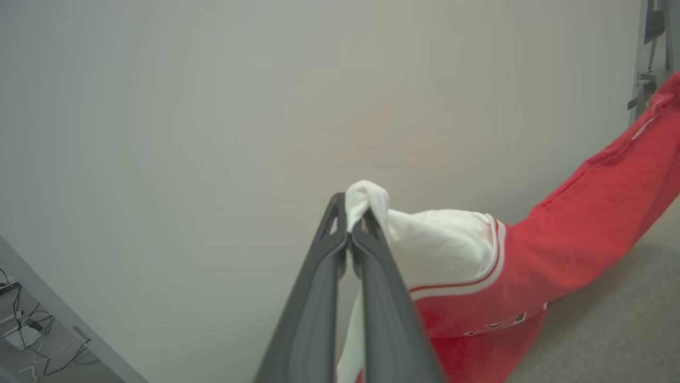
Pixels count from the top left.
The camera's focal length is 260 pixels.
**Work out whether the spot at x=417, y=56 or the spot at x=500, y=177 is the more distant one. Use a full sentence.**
Comparing how far the spot at x=417, y=56 and the spot at x=500, y=177 are from the camera, the farther is the spot at x=500, y=177.

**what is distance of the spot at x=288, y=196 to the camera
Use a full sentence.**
The camera is separated from the spot at x=288, y=196 by 40.1 cm.

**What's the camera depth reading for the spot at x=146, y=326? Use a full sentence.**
The spot at x=146, y=326 appears at a camera distance of 41.9 cm.

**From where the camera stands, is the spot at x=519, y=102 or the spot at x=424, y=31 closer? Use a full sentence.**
Checking the spot at x=519, y=102 against the spot at x=424, y=31, the one with less depth is the spot at x=424, y=31.

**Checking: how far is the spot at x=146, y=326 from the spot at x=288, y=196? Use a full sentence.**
In the real scene, the spot at x=146, y=326 and the spot at x=288, y=196 are separated by 33.1 cm, point to point.

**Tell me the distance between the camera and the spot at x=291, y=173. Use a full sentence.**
Relative to the camera, the spot at x=291, y=173 sits at a depth of 39.2 cm.

